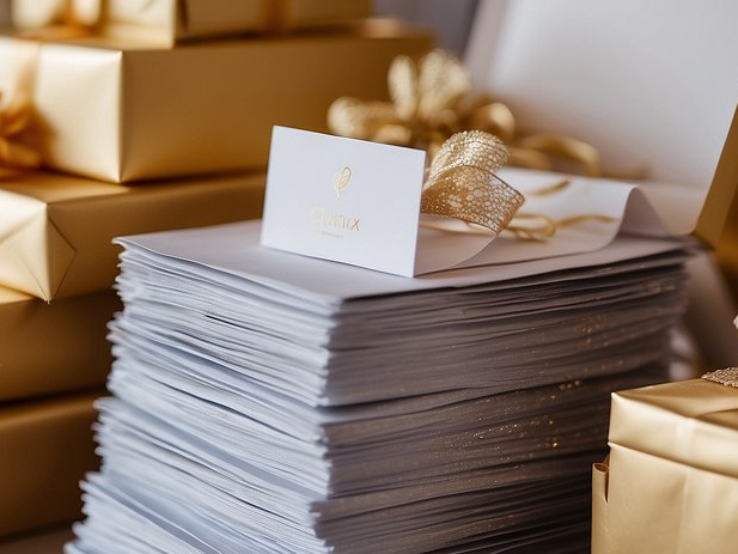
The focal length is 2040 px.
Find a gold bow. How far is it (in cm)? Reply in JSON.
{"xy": [449, 113], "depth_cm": 108.4}
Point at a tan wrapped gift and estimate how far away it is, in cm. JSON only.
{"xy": [175, 96], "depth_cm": 109.1}
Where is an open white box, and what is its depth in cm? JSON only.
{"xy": [611, 64], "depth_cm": 111.6}
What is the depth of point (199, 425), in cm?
95.3
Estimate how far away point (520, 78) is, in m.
1.15
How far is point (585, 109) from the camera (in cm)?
111.9
